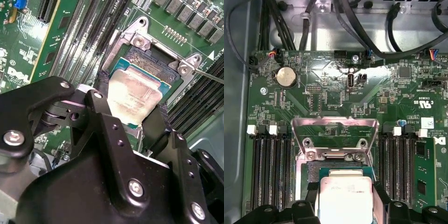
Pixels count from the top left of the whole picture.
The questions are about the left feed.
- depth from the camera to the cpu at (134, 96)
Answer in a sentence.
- The camera is separated from the cpu at (134, 96) by 144 millimetres.
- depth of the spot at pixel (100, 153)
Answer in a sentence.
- The camera is separated from the spot at pixel (100, 153) by 76 millimetres.
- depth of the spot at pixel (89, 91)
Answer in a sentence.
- The camera is separated from the spot at pixel (89, 91) by 111 millimetres.
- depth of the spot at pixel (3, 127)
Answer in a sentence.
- The camera is separated from the spot at pixel (3, 127) by 63 millimetres.
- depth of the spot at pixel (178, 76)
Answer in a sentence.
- The camera is separated from the spot at pixel (178, 76) by 162 millimetres.
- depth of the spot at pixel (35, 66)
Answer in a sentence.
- The camera is separated from the spot at pixel (35, 66) by 134 millimetres.
